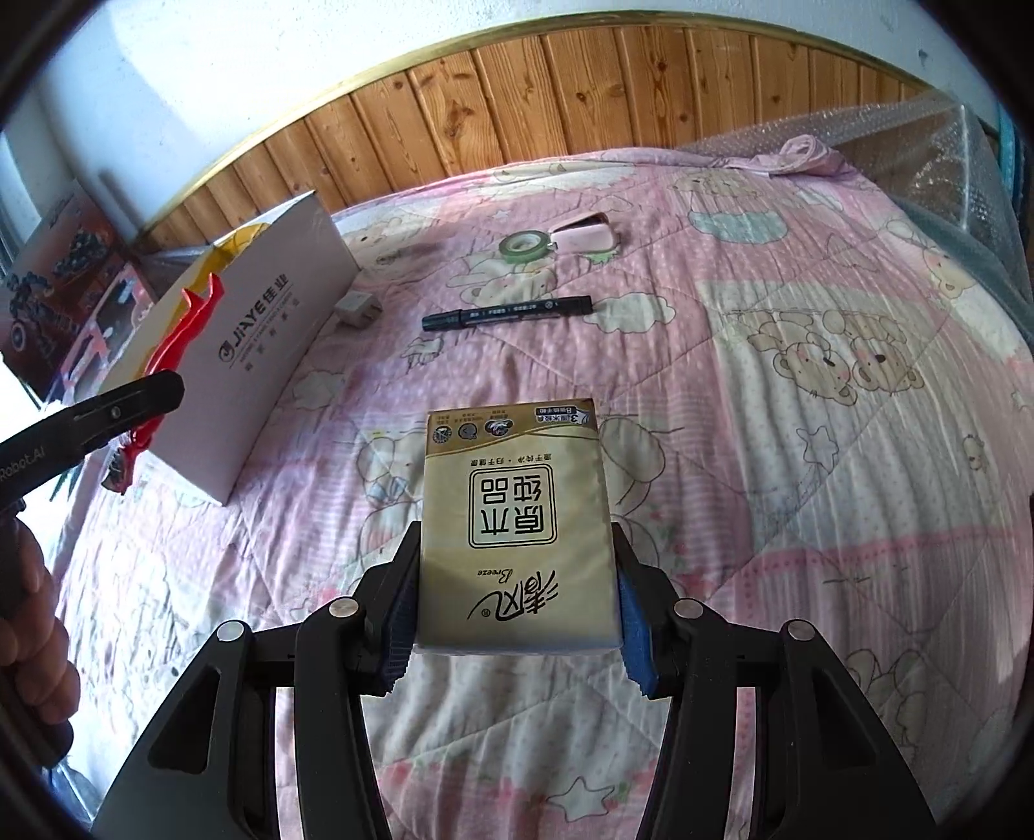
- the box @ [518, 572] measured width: 4.9 cm.
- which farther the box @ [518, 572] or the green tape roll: The green tape roll.
